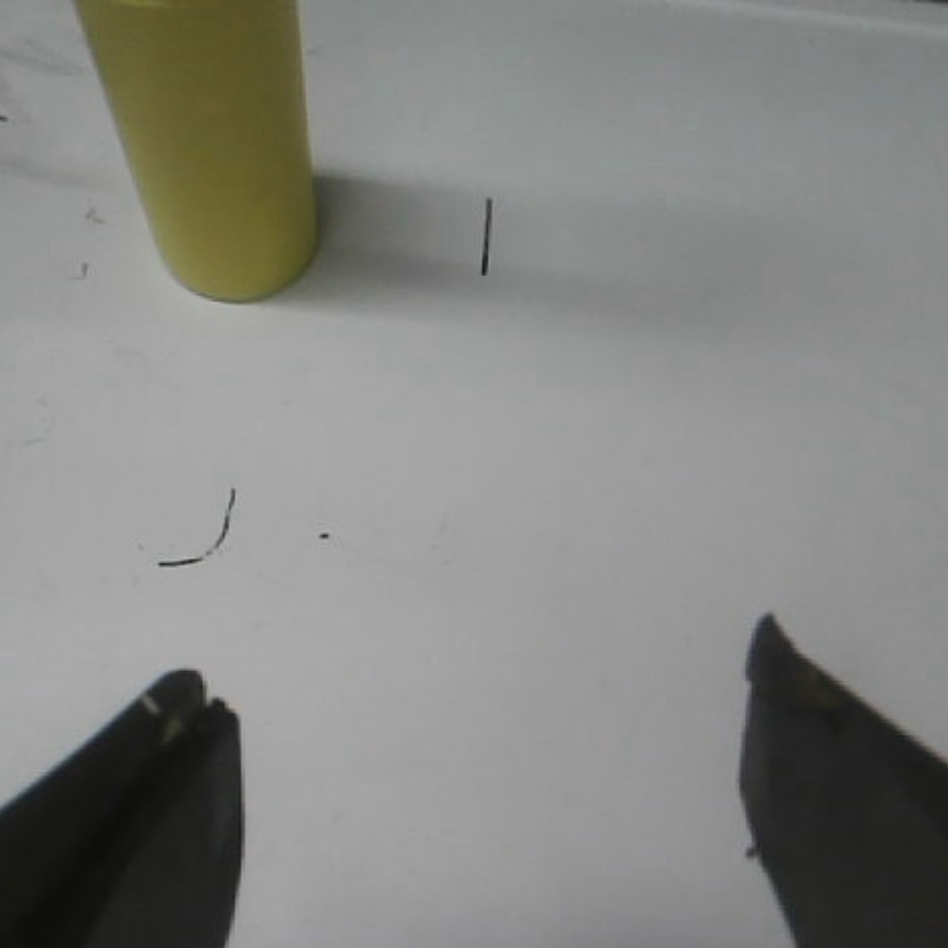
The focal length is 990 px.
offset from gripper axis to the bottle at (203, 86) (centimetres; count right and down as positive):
-8.0, -7.1
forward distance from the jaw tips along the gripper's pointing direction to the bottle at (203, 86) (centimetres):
21.0
